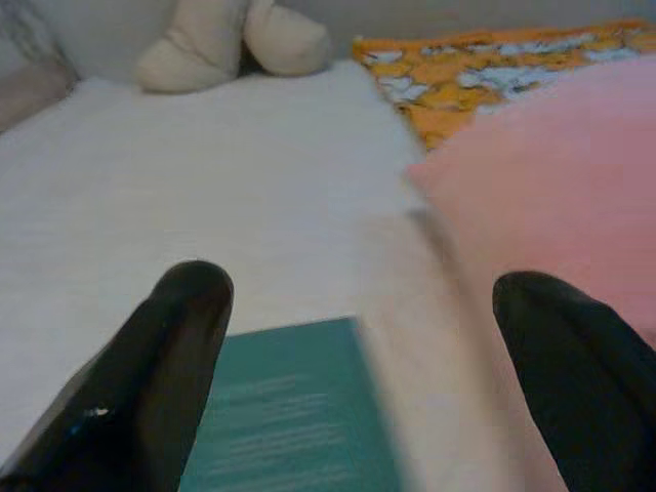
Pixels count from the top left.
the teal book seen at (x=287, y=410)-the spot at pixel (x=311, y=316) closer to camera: the teal book seen at (x=287, y=410)
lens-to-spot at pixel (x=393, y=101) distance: 0.785 m
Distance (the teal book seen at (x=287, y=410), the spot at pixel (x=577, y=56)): 0.978 m
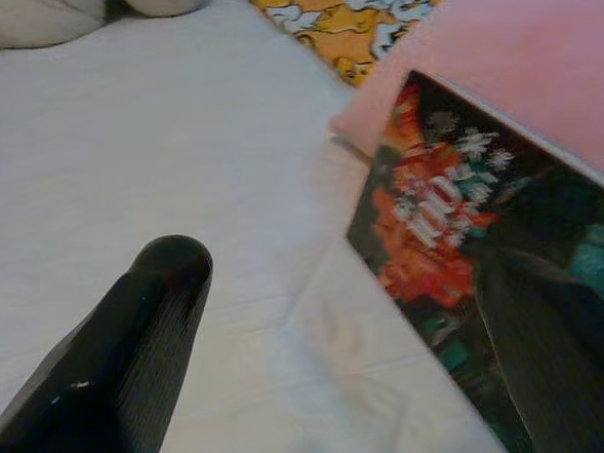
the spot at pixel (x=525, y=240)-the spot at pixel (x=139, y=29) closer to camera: the spot at pixel (x=525, y=240)
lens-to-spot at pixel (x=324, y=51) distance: 0.657 m
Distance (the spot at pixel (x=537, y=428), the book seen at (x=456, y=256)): 0.192 m
